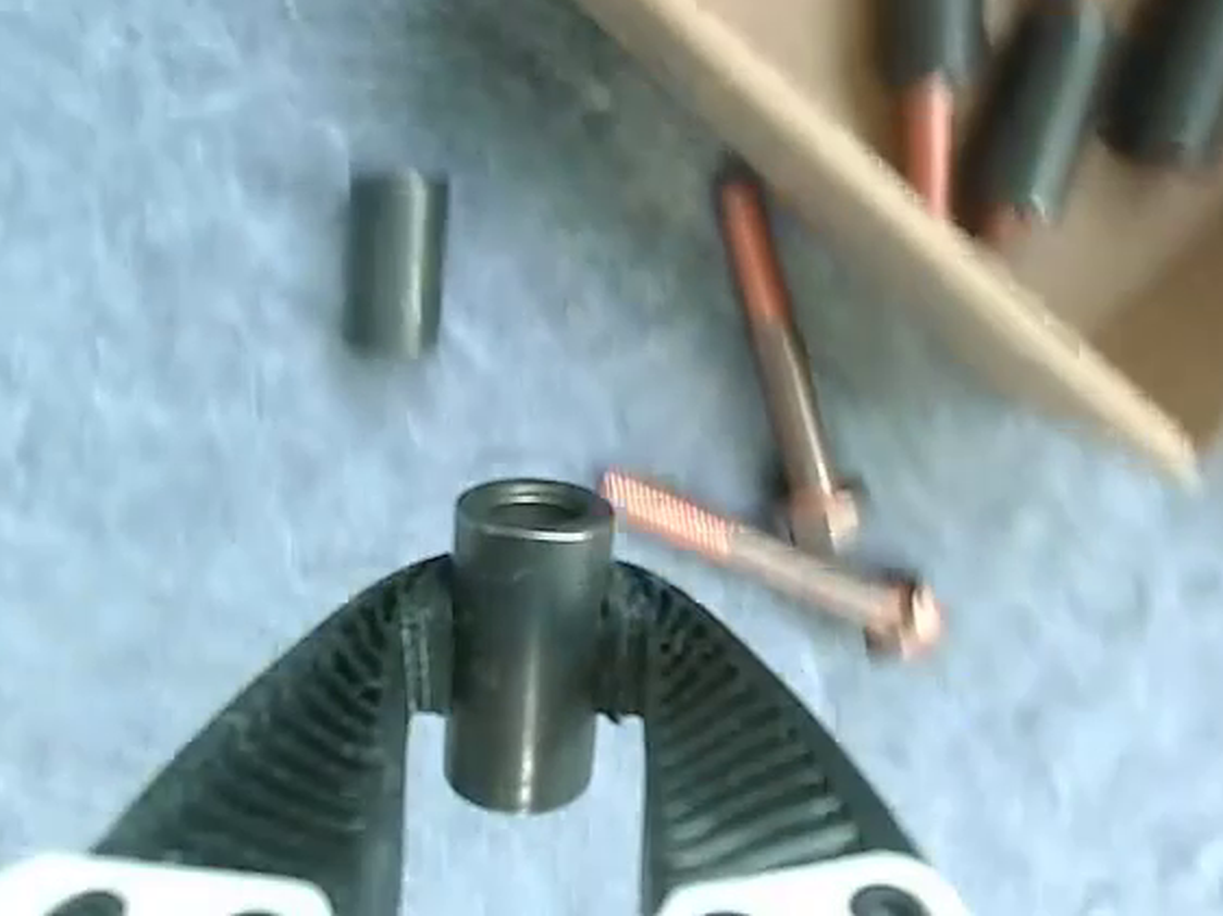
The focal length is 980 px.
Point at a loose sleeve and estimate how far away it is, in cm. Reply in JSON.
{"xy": [394, 262], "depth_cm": 17.6}
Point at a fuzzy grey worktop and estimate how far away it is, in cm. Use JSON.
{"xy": [81, 418], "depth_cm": 19.5}
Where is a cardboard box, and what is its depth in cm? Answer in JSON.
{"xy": [819, 157], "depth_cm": 14.1}
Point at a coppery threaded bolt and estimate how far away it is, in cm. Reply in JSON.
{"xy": [786, 384], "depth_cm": 18.9}
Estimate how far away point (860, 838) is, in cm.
8.0
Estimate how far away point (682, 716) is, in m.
0.10
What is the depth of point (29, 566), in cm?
20.2
